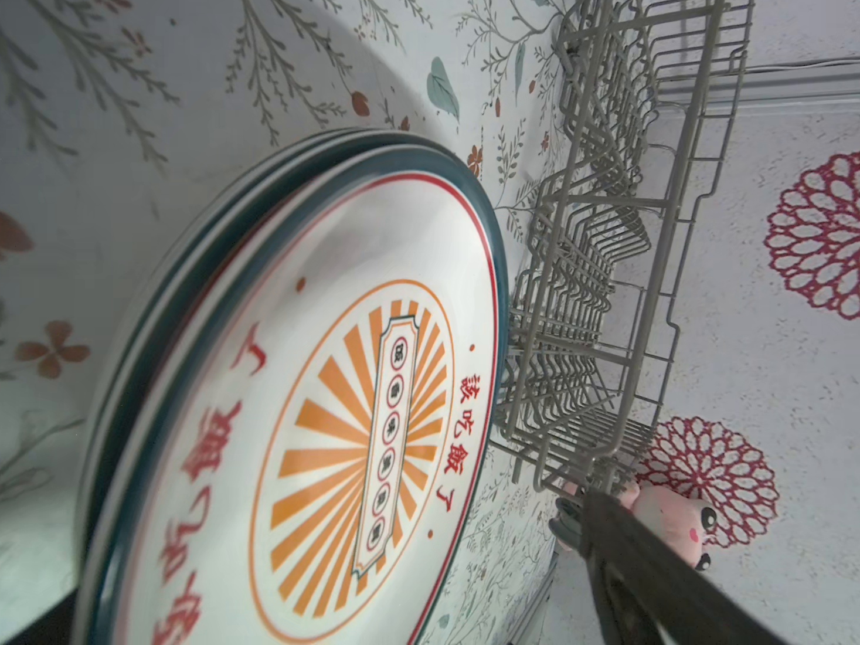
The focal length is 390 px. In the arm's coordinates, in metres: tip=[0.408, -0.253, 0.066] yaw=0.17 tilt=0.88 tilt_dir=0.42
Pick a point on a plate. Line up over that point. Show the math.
Plate: at (297, 475)
Where the gripper would land: (319, 451)
Offset right in the picture ≈ -0.008 m
Offset up in the picture ≈ -0.002 m
Picture right, in the arm's axes = (cos(yaw), sin(yaw)) = (cos(0.17), sin(0.17)) = (0.986, 0.169)
Picture up, in the arm's axes = (-sin(yaw), cos(yaw)) = (-0.169, 0.986)
Move = offset right · picture right + offset up · picture up = -0.008 · (0.986, 0.169) + (-0.002) · (-0.169, 0.986) = (-0.008, -0.003) m
Target = tip + move = (0.408, -0.253) + (-0.008, -0.003) = (0.400, -0.256) m
Distance to move = √((-0.008)² + (-0.003)²) = 0.009 m
Lined up before the move (within 0.02 m)? 0.009 < 0.02, so yes
